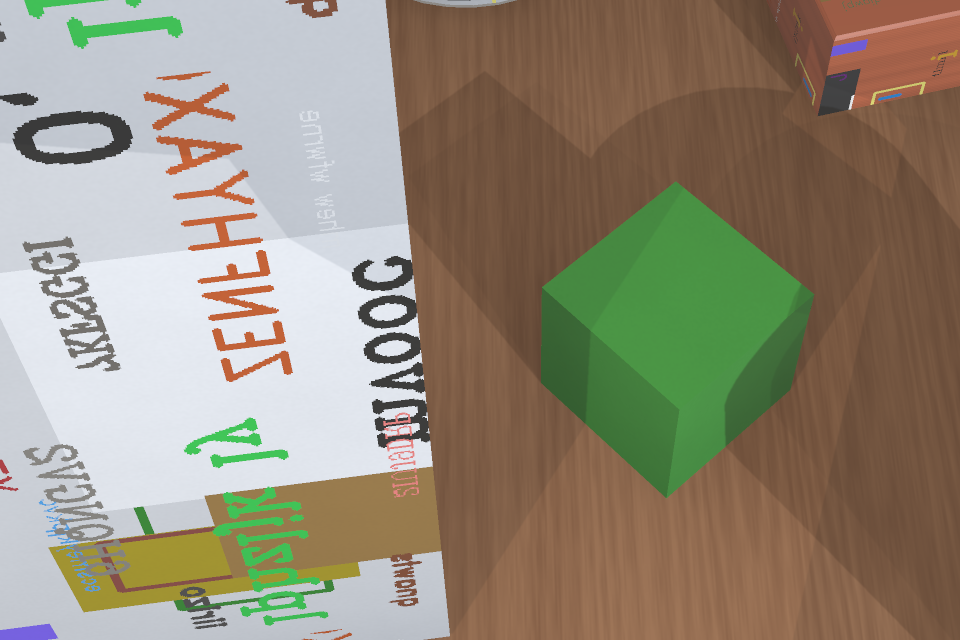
I want to know how far point (759, 393) is from the cube @ (671, 337).
[1] 33 mm [2] 57 mm [3] 99 mm
=> [1]
Compute the norm of the vector from point (419, 567) to point (276, 217).
[1] 117 mm [2] 185 mm
=> [1]
Quick one: depth of point (276, 217)?
[1] 52 mm [2] 110 mm [3] 234 mm [4] 24 mm
=> [3]
What distance is the cube @ (671, 337) from the camera at?
[1] 40 mm [2] 172 mm [3] 83 mm [4] 355 mm
=> [4]
